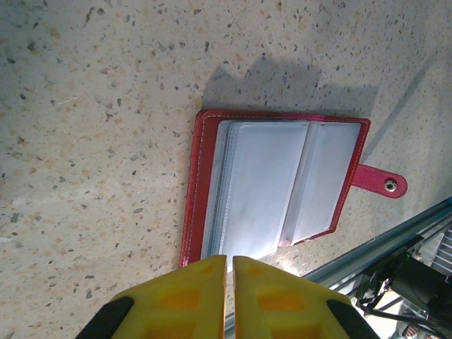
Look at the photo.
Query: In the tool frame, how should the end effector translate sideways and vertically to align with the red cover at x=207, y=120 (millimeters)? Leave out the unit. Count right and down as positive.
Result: (-11, -35)
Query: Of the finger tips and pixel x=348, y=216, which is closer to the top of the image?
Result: pixel x=348, y=216
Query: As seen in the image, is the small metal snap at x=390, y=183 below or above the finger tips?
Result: above
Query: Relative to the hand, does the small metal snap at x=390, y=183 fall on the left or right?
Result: right
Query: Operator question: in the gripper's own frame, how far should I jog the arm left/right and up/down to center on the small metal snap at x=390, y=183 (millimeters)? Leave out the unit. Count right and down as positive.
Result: (134, 43)
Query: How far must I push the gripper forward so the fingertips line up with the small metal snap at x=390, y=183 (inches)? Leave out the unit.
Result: 5.3
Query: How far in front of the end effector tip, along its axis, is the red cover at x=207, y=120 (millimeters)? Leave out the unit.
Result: 57
